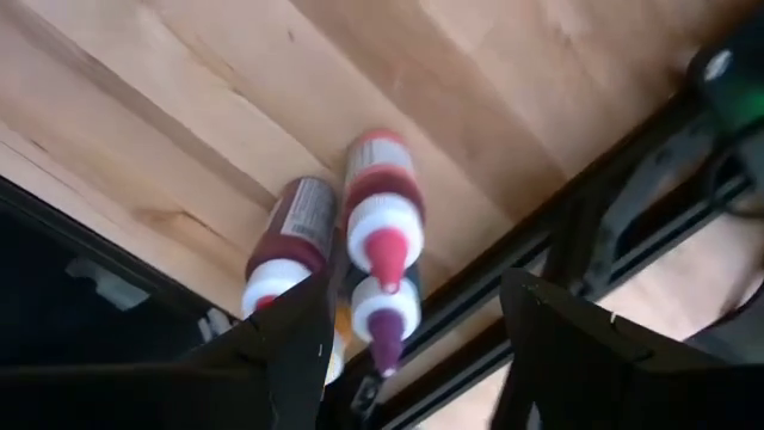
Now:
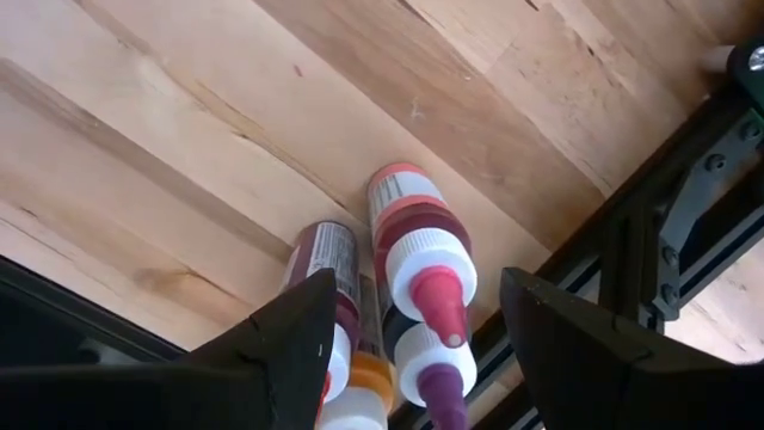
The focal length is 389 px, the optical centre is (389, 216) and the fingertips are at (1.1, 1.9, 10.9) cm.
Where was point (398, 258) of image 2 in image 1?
[359, 217]
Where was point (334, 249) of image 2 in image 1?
[312, 203]
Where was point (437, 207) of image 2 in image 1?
[400, 176]
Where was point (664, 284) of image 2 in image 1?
[597, 262]
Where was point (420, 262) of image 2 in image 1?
[377, 223]
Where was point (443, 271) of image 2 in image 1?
[395, 232]
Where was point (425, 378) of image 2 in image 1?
[373, 319]
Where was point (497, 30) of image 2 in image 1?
[483, 11]
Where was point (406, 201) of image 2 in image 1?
[374, 168]
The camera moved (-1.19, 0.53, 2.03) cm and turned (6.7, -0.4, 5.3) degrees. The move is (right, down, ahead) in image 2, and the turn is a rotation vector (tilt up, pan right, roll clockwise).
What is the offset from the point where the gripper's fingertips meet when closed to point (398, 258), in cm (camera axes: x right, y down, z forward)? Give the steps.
In image 1: (359, 217)
Lens distortion: small
With the camera's turn undone = (359, 217) rotated by (-6.7, 0.4, -5.3) degrees = (364, 265)
Shift in x = 364 − 398 = -34 px
Pixels from centre = 364 − 389 = -25 px
Depth = (focal length × move right − pixels from centre × move ahead) / shift = (389 × (-1.19) − (-25) × 2.03) / (-34) = (-462.91 − (-50.75)) / (-34) = -412.16 / (-34) = 12.1 cm
Right of the camera = (x − centre x) × depth / focal length = (398 − 389) × 12.1 / 389 = 0.3 cm
Down from the camera = (y − centre y) × depth / focal length = (258 − 216) × 12.1 / 389 = 1.3 cm
From the fingertips = (right, down, depth) − fingertips = (0.3, 1.3, 12.1) − (1.1, 1.9, 10.9) = (-0.8, -0.6, 1.2) cm
Between the fingers? maybe
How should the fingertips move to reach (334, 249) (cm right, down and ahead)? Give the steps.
In image 1: (312, 203)
Lens distortion: small
With the camera's turn undone = (312, 203) rotated by (-6.7, 0.4, -5.3) degrees = (316, 256)
Shift in x = 316 − 334 = -18 px
Pixels from centre = 316 − 389 = -73 px
Depth = (focal length × move right − pixels from centre × move ahead) / shift = (389 × (-1.19) − (-73) × 2.03) / (-18) = (-462.91 − (-148.19)) / (-18) = -314.72 / (-18) = 17.5 cm
Right of the camera = (x − centre x) × depth / focal length = (334 − 389) × 17.5 / 389 = -2.5 cm
Down from the camera = (y − centre y) × depth / focal length = (249 − 216) × 17.5 / 389 = 1.5 cm
From the fingertips = (right, down, depth) − fingertips = (-2.5, 1.5, 17.5) − (1.1, 1.9, 10.9) = (-3.6, -0.4, 6.6) cm
Between the fingers? no
